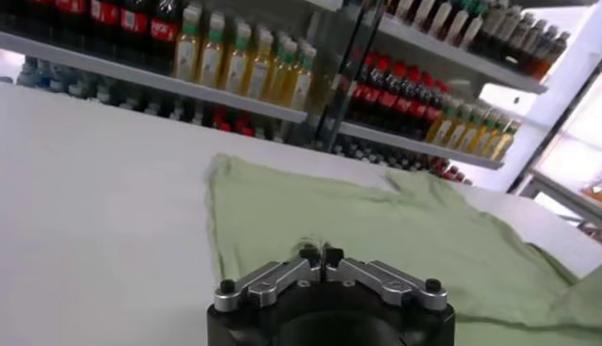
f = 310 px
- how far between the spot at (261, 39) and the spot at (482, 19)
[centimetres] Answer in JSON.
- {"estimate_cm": 79.3}
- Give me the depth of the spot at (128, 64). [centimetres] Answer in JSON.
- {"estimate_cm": 85.3}
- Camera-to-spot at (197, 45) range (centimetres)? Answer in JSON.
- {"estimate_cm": 88.5}
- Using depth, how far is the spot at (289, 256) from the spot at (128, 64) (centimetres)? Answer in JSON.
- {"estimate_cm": 81.0}
